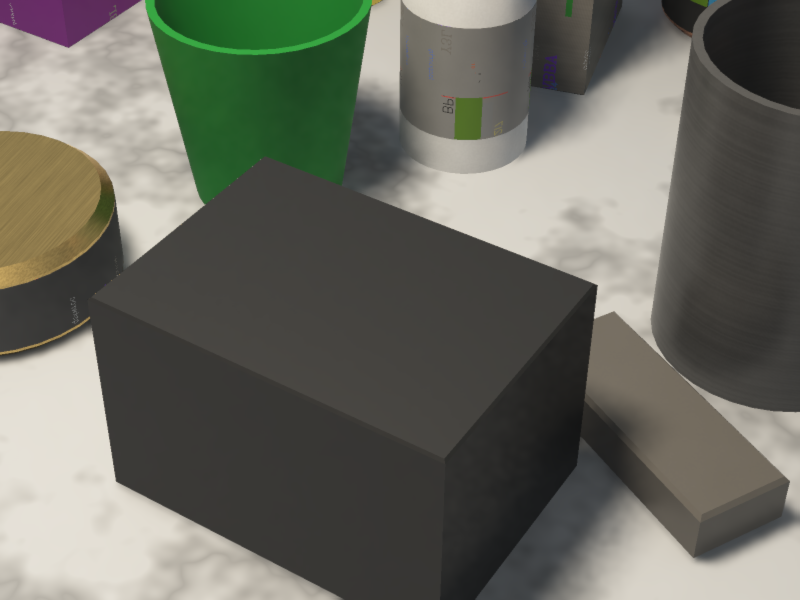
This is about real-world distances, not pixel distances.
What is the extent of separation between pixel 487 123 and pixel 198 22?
10.9 centimetres

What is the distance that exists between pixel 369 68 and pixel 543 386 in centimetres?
25.8

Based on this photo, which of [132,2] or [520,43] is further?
[132,2]

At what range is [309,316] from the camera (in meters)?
0.407

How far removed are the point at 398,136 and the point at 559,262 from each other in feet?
0.310

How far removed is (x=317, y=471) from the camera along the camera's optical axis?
398 mm

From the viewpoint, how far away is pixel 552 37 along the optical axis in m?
0.607

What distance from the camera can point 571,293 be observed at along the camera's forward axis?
16.34 inches

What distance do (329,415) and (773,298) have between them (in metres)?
0.149

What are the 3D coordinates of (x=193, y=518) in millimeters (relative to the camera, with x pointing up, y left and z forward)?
(-62, 59, 444)

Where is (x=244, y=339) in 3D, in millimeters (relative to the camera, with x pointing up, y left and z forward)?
(-10, 40, 400)

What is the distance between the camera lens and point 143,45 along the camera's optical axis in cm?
64.6

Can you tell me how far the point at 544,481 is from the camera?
0.441 metres

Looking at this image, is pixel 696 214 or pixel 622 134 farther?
pixel 622 134

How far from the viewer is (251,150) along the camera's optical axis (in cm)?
52.6

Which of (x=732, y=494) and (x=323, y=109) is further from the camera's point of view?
(x=323, y=109)

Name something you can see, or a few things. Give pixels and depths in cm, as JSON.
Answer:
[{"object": "cup", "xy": [261, 86], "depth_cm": 50.5}, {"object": "box", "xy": [344, 385], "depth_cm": 38.7}]

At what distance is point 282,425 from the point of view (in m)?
0.395
